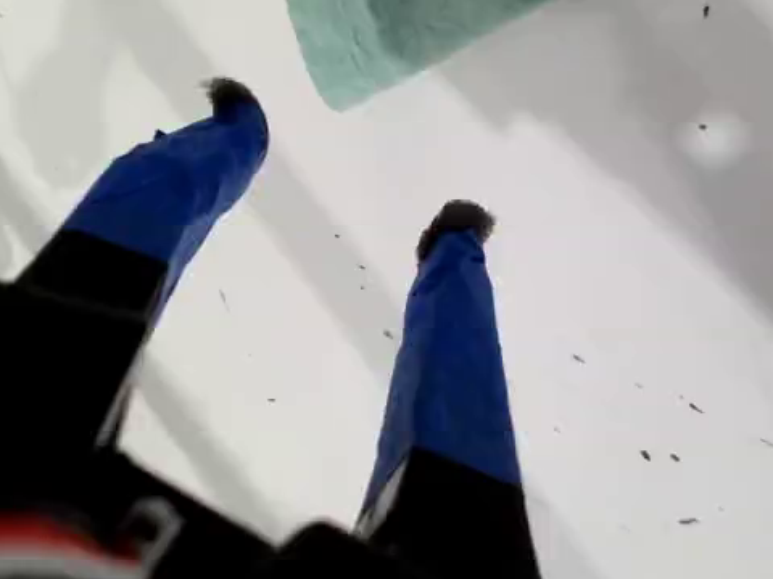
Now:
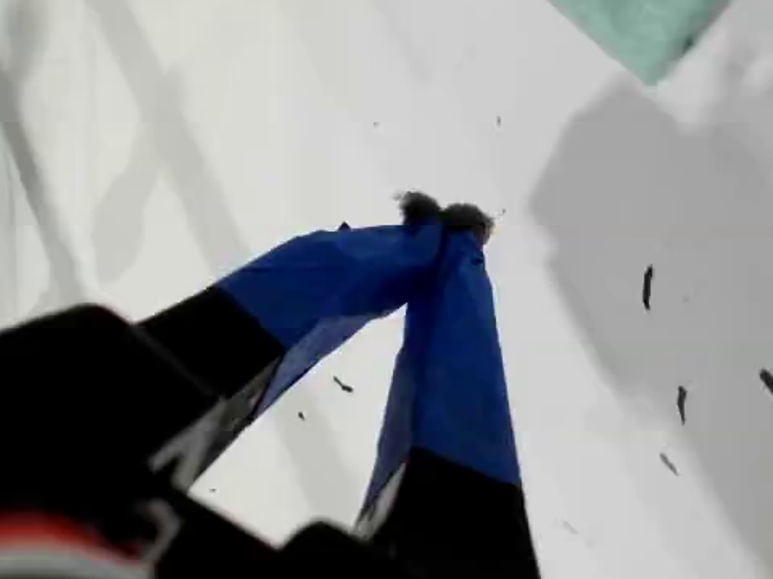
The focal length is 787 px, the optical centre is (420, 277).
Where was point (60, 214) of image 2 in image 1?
out of view
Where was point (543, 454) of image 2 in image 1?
[727, 360]
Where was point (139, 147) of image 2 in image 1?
[53, 7]
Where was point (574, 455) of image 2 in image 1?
[772, 361]
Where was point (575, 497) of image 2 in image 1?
[771, 401]
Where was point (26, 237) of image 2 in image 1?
out of view
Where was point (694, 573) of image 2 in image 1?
out of view
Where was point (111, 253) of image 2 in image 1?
[46, 145]
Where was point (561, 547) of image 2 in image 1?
[747, 447]
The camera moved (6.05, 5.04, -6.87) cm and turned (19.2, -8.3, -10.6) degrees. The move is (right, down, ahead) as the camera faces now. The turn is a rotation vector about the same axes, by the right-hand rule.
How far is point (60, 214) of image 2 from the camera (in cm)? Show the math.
Match in image 1: out of view, so can't triangulate
Depth: about 45.9 cm
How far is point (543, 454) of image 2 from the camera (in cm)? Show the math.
Match in image 1: (727, 360)
Lens distortion: small
Corrected for the turn = (727, 360) rotated by (-19.2, 8.3, 10.6) degrees = (862, 746)
Disparity in x = 862 - 543 = 319 px
Pixels from centre = 862 - 420 = 442 px
Depth = (focal length * move right - pixels from centre * move ahead) / disparity = (787 * 6.05 - 442 * (-6.87)) / 319 = (4761.35 - (-3036.54)) / 319 = 7797.89 / 319 = 24.4 cm
